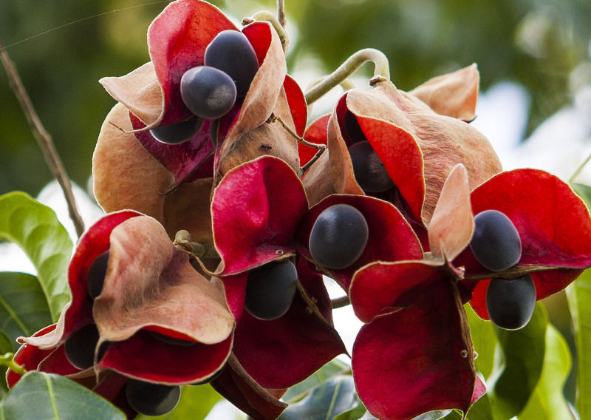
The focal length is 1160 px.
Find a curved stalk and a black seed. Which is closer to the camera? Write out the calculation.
Curved stalk: pixel (350, 70), depth ≈ 26.8 cm
Black seed: pixel (233, 58), depth ≈ 23.5 cm
Compare the depths: 23.5 < 26.8
Closer: black seed
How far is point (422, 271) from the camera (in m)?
0.21
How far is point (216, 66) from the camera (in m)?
0.23
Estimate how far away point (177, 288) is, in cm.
22.3
